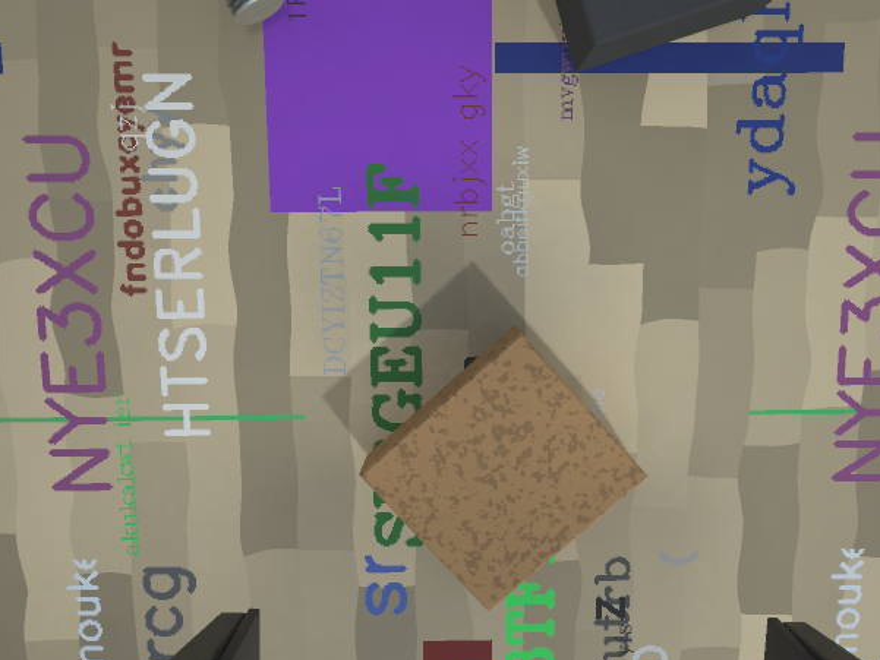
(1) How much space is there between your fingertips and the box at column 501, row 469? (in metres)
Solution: About 0.118 metres.
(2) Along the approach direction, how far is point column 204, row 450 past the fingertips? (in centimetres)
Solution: Approx. 14.0 centimetres.
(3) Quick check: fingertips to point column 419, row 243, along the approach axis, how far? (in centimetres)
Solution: 14.0 centimetres more.
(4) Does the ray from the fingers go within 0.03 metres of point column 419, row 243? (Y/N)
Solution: N
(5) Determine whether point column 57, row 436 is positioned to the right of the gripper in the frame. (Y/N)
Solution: N
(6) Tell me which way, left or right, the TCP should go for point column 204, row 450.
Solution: left
